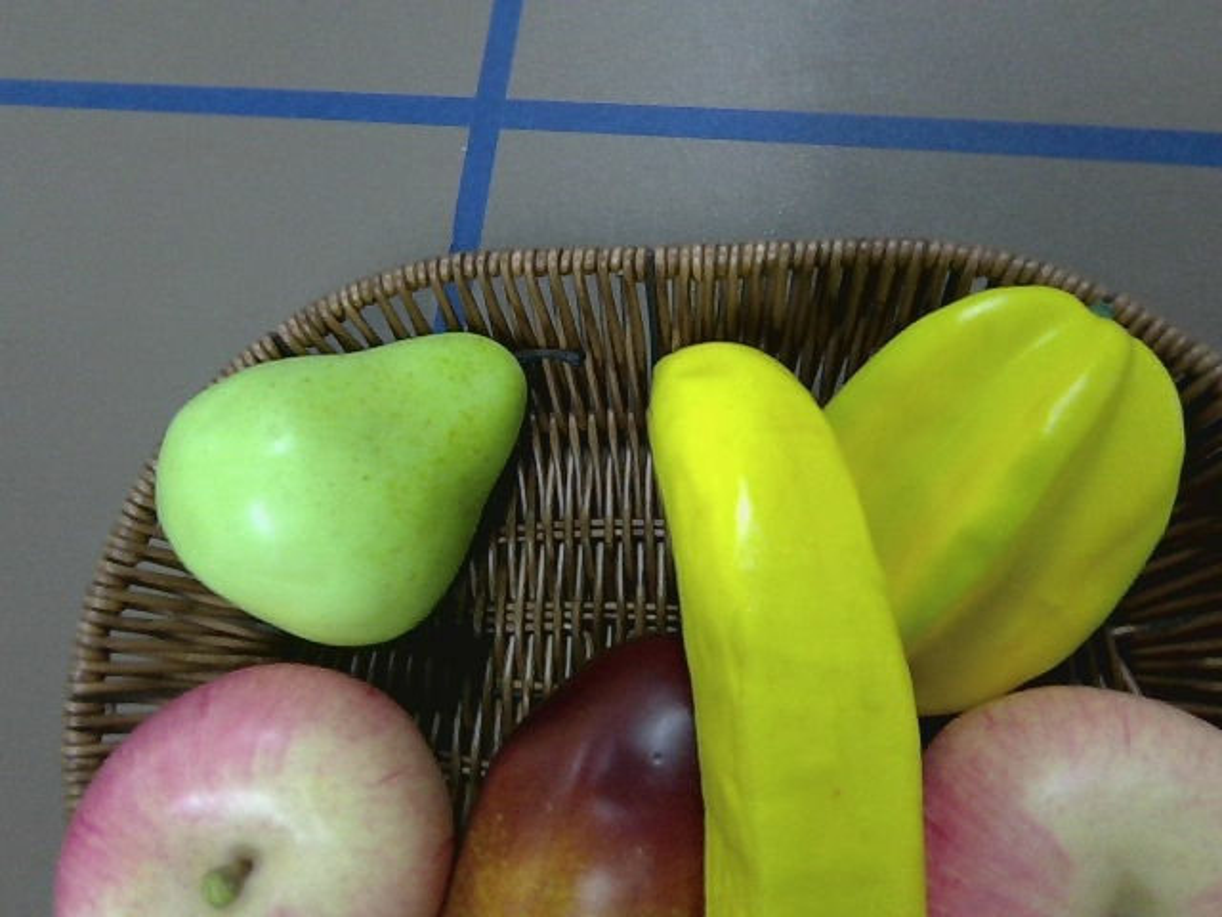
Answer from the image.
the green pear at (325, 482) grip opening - 3.1 in
